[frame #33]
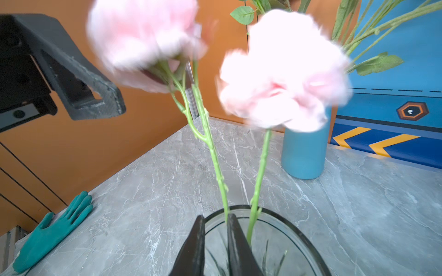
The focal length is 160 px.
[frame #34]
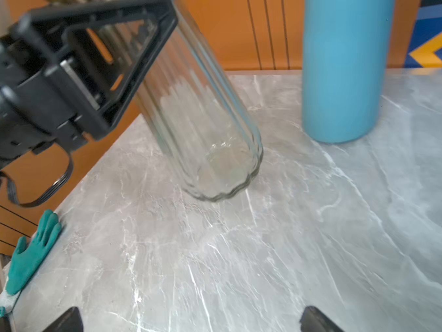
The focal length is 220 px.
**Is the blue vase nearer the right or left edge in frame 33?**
right

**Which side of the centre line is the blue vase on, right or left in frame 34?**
right

